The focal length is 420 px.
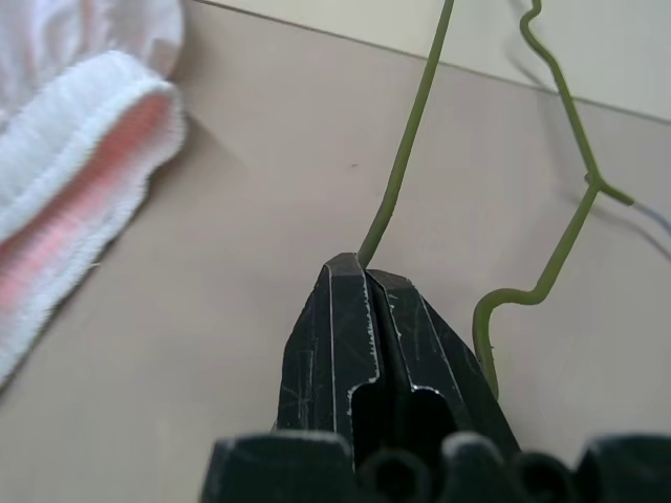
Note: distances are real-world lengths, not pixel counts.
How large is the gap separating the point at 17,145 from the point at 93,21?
5.5 cm

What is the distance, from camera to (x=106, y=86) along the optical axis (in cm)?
15.1

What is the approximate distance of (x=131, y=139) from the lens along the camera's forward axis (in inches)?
6.15

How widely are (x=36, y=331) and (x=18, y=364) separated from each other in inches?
0.43

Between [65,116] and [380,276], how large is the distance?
0.134m

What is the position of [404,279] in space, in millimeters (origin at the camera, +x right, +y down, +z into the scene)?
(14, 5, 78)

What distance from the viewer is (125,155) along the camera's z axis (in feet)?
0.516

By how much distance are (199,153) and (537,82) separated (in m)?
0.174

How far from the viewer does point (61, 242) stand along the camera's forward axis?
14.9cm

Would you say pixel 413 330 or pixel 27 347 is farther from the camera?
pixel 27 347

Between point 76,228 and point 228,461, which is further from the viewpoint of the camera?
point 76,228

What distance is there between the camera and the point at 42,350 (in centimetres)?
13.6

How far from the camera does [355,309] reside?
6.9cm

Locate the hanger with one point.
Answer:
(406,137)

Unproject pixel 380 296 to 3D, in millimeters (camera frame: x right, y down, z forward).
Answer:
(9, 8, 74)

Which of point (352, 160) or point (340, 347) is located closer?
point (340, 347)

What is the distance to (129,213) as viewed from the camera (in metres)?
0.159

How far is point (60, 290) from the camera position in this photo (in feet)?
0.473

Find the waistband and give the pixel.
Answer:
[73, 157]
